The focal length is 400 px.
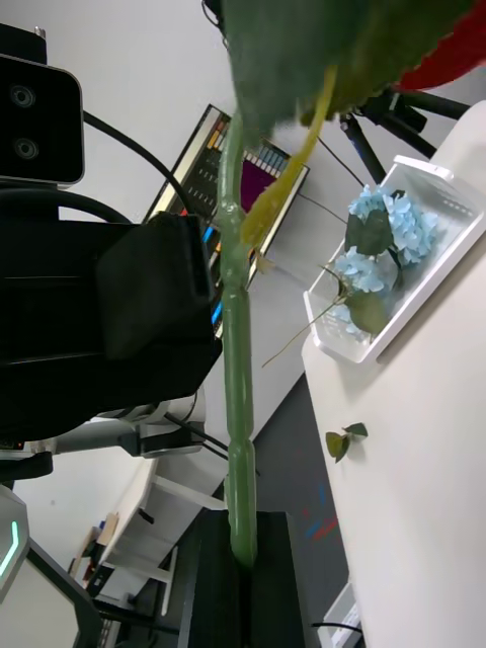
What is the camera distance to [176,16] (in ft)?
6.325

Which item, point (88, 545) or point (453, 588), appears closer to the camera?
point (453, 588)

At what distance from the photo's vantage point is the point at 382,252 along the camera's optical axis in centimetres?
72.4

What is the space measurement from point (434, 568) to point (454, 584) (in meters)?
0.030

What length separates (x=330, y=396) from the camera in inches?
34.49

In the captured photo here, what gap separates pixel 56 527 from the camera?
11.969 feet

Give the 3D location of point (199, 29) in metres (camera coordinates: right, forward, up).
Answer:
(-0.187, 1.945, 1.462)

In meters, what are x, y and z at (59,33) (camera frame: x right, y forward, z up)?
(-0.898, 1.978, 1.467)

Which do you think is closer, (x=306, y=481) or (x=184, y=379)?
(x=184, y=379)

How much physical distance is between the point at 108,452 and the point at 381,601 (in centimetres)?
309.6

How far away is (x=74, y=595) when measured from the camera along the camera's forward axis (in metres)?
0.447

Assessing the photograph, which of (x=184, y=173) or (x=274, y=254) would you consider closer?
(x=184, y=173)

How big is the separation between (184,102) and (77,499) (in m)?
3.269

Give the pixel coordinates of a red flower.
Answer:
(240,385)

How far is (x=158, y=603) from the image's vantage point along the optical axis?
3.620m

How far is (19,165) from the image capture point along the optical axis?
15.5 centimetres

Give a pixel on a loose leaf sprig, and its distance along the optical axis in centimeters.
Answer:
(345, 442), 72.7 centimeters

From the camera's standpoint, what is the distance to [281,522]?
0.095 m

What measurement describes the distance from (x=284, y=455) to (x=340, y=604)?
1184 millimetres
